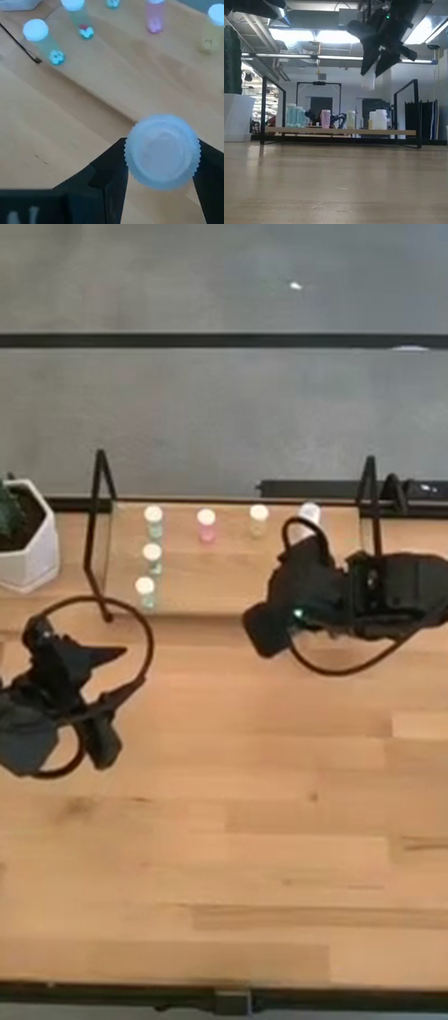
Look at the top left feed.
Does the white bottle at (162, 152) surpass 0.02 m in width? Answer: yes
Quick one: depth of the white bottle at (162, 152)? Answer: The camera is 0.081 m from the white bottle at (162, 152).
